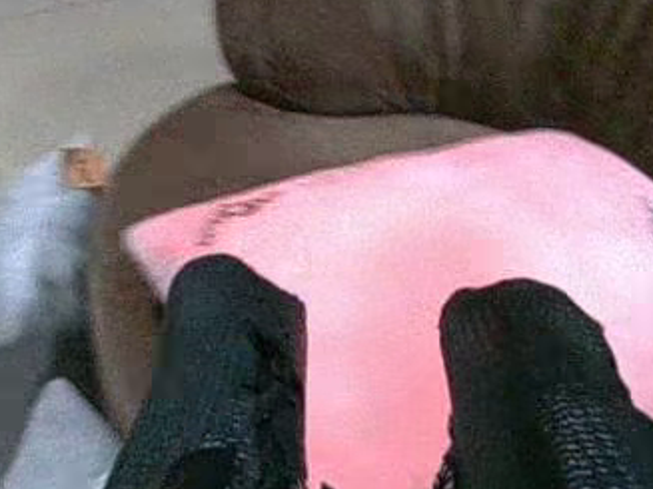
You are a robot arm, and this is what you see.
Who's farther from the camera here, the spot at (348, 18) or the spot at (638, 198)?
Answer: spot at (348, 18)
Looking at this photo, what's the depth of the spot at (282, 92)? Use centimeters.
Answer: 78.6
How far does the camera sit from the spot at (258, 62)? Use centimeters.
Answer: 76.7
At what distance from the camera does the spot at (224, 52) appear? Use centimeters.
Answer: 79.1
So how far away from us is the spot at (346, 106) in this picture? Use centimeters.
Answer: 80.2
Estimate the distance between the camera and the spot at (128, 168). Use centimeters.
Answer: 74.2
